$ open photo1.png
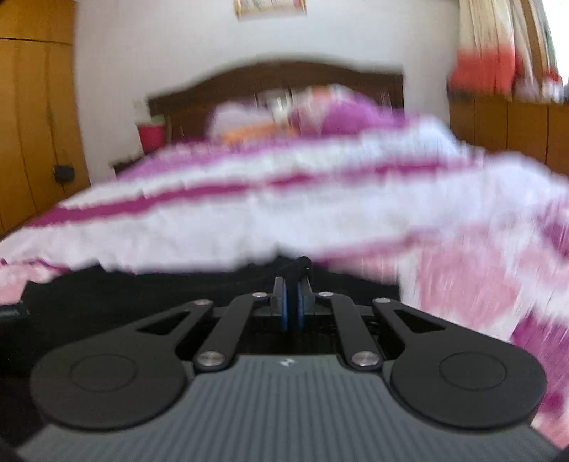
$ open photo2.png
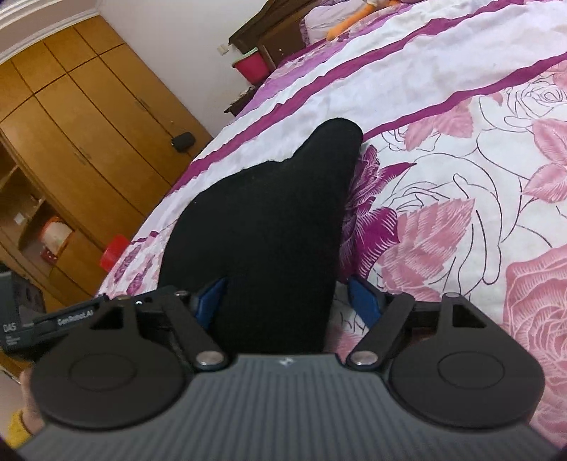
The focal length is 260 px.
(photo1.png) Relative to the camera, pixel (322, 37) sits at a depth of 1.74 m.
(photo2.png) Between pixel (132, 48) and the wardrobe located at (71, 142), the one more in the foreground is the wardrobe located at (71, 142).
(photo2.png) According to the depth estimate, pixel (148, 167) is 2.01 m from the camera.
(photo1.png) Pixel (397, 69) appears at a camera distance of 1.80 m.
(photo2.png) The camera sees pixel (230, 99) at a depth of 2.30 m.
